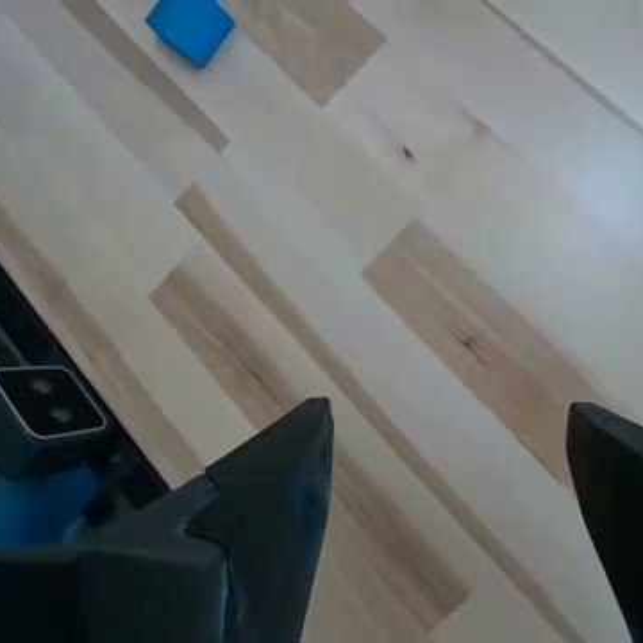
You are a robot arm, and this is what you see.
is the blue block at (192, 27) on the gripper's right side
no
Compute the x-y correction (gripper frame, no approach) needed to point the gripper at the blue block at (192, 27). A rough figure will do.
The gripper should go 11 centimeters left and 9 centimeters up.
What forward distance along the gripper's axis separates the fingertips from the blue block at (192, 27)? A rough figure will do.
About 23 centimeters along the axis.
